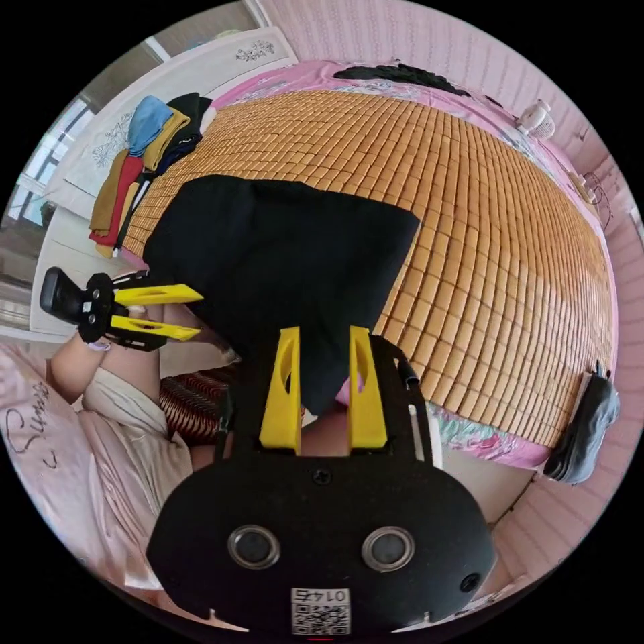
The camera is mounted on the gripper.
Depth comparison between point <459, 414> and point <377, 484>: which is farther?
Point <459, 414>.

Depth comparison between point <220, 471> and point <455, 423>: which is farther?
Point <455, 423>.

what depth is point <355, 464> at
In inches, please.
1.8 in.

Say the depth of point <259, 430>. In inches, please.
2.4 in.

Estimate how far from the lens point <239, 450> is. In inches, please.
2.1 in.

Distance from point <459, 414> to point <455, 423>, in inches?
0.6 in.

